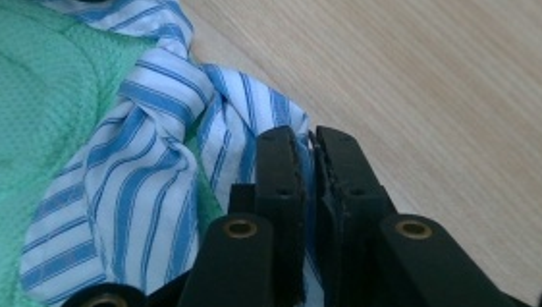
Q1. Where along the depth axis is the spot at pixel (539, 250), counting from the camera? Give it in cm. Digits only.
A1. 12.4

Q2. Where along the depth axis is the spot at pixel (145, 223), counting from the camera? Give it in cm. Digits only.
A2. 9.0

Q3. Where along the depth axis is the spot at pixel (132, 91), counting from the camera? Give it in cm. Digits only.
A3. 9.5

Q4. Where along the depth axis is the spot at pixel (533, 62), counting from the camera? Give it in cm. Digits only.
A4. 14.0

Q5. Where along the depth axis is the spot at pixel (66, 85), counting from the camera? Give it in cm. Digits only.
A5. 10.9

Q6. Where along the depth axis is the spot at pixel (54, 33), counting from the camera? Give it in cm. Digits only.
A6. 11.8

